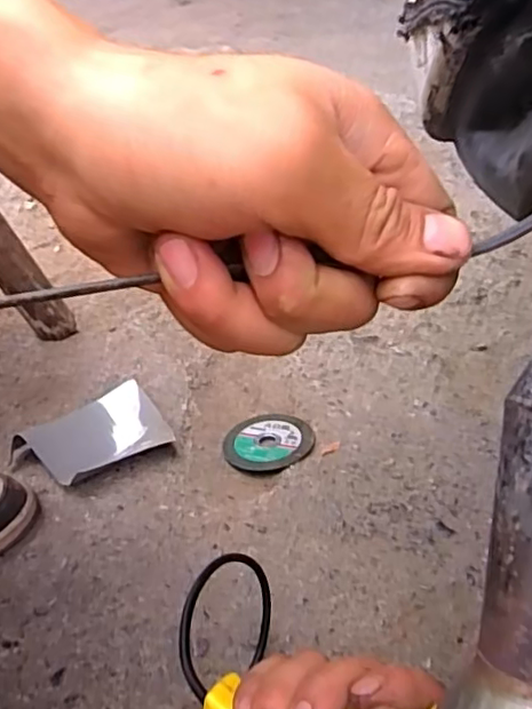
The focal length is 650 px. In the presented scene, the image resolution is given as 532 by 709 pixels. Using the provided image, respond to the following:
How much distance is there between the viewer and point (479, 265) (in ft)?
2.82

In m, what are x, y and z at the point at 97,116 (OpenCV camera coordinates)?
(-0.041, -0.057, 0.165)

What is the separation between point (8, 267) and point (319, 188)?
0.60 meters

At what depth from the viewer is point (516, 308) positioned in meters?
0.79

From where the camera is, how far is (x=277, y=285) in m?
0.18

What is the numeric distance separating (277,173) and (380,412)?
19.60 inches

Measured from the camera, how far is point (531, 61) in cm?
22.4

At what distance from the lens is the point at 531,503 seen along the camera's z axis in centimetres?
19.4

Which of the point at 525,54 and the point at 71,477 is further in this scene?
the point at 71,477

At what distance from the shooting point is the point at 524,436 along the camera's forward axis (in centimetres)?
19.5

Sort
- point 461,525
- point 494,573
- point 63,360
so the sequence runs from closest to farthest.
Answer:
point 494,573, point 461,525, point 63,360

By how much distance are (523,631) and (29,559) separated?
42.3 centimetres

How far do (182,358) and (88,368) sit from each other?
0.341 ft

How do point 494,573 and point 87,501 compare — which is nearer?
point 494,573

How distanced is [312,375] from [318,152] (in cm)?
53.3

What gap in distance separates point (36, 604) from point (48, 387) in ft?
0.92

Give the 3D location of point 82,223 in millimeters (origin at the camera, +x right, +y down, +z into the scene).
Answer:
(-52, -36, 187)

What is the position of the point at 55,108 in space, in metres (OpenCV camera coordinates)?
(-0.052, -0.060, 0.168)

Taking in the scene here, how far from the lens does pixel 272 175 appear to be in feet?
0.53

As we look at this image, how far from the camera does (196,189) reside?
0.532 ft

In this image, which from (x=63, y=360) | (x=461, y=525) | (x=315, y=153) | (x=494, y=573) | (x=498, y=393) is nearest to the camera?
(x=315, y=153)

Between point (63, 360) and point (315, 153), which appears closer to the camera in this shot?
point (315, 153)

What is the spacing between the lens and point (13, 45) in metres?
0.17
